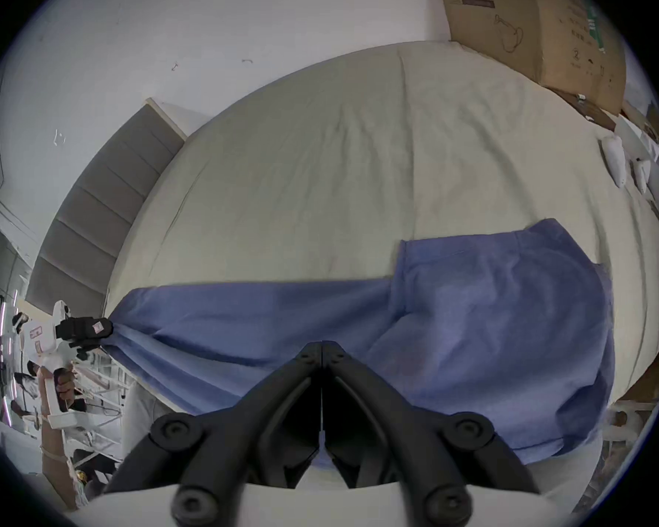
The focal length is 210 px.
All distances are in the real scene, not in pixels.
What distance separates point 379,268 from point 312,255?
0.219ft

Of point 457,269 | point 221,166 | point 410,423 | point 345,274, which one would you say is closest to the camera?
point 410,423

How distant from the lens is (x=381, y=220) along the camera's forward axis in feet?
0.635

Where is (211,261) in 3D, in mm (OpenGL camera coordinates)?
(-163, 2, -262)

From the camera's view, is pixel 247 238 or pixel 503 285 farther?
pixel 247 238

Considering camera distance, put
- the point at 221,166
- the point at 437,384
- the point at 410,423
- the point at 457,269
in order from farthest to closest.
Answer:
1. the point at 221,166
2. the point at 457,269
3. the point at 437,384
4. the point at 410,423

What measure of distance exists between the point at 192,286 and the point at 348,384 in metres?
0.272

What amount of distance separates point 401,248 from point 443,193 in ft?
0.254

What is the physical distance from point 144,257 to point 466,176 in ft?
2.110

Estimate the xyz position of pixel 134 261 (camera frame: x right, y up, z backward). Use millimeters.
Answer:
(-542, 0, -417)

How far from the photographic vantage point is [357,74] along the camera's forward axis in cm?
40.2

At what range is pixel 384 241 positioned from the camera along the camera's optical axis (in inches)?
7.24

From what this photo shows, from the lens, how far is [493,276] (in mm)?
132

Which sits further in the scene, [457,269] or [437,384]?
[457,269]

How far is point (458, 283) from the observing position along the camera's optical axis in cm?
13.7

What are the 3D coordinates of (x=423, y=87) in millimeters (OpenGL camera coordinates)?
(185, 332, -279)

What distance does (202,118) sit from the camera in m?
0.838

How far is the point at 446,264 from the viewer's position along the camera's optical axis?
15.0 centimetres

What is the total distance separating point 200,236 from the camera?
0.303 m

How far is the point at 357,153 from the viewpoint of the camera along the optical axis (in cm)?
24.7

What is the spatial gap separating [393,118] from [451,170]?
14.1 centimetres

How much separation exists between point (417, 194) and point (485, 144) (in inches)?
5.12

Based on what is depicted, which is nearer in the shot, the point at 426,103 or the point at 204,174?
the point at 426,103
